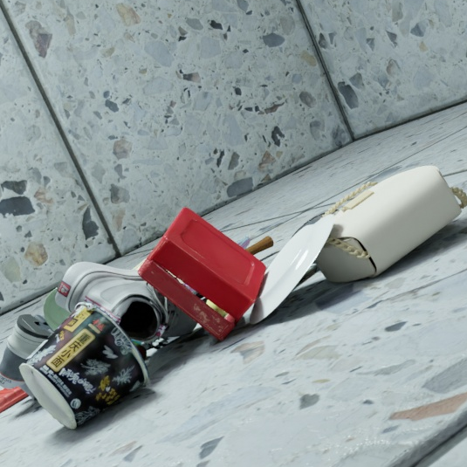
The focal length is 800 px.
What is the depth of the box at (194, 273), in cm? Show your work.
Opposite edges: (159, 239), (249, 309)
Actual size ≈ 16.0 cm
Apparent size = sqrt((249 - 159)^2 + (309 - 239)^2) = 114 px
Depth = focal length * actual size / apparent size = 800 * 16.0 / 114 = 112.3 cm
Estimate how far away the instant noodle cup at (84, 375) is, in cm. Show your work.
Opposite edges: (41, 406), (125, 332)
Actual size ≈ 14.0 cm
Apparent size = sqrt((125 - 41)^2 + (406 - 332)^2) = 112 px
Depth = focal length * actual size / apparent size = 800 * 14.0 / 112 = 100.0 cm
